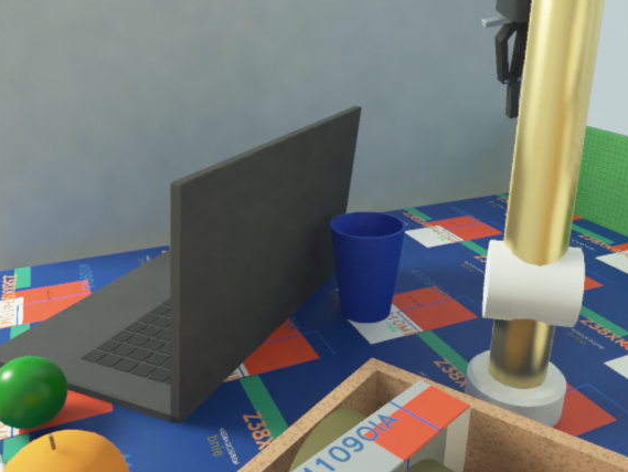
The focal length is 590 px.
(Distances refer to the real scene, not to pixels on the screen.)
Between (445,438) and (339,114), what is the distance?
0.375 meters

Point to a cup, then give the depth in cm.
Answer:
[366,263], 59.3 cm

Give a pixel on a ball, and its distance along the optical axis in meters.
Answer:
(28, 392), 0.457 meters

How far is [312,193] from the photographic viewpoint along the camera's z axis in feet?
1.980

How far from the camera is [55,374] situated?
477 millimetres

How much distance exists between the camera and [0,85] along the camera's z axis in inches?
28.59

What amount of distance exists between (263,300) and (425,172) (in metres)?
0.528

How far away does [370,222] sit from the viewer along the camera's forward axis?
2.138 ft

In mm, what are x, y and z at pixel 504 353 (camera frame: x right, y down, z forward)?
(152, 93, 457)

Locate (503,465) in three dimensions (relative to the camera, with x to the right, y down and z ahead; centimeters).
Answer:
(12.5, 15.1, 37.6)

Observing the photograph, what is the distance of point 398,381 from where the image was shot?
0.411 meters

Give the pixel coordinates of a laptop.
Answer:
(219, 278)

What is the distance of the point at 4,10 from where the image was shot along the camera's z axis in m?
0.703

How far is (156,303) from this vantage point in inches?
25.69

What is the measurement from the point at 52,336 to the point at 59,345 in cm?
2.1

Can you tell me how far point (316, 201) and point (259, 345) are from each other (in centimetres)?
15.7

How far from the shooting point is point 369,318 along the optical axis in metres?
0.625
